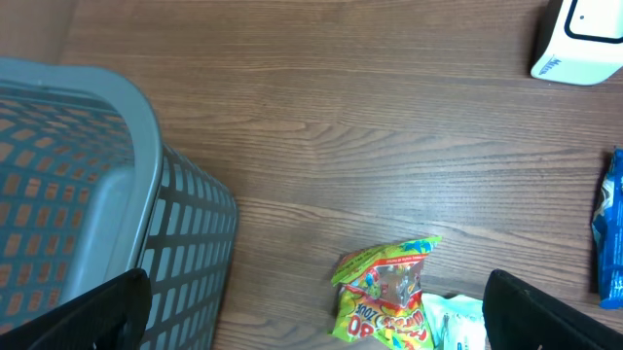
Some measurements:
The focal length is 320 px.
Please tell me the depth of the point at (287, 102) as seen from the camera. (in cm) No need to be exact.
Around 49 centimetres
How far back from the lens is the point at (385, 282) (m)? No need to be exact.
Around 0.38 metres
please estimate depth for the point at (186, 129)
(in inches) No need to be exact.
Around 20 inches
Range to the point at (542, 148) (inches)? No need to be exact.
Around 17 inches
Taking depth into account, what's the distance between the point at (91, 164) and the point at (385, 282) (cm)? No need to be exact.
Around 44 centimetres
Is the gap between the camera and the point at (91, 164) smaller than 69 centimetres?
Yes
